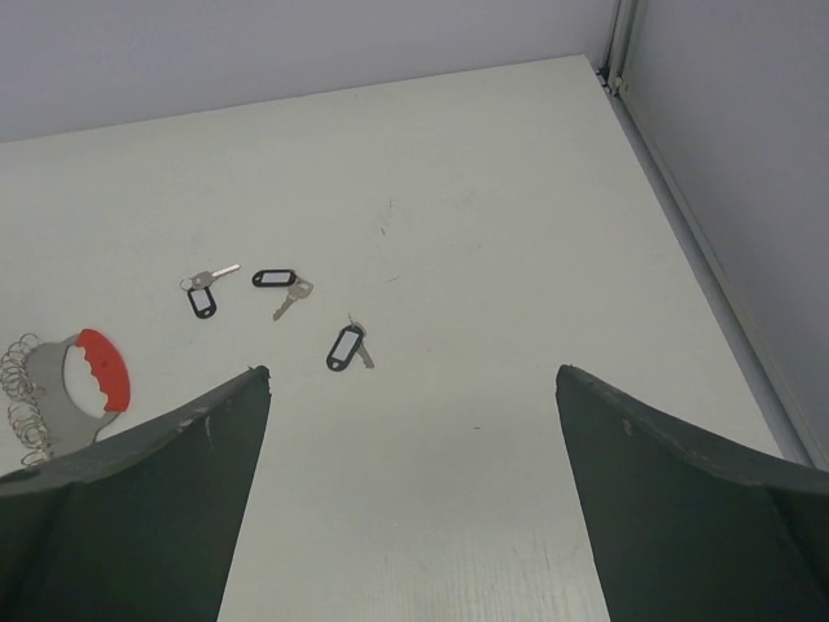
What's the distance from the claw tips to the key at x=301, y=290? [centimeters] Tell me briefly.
roughly 38.2cm
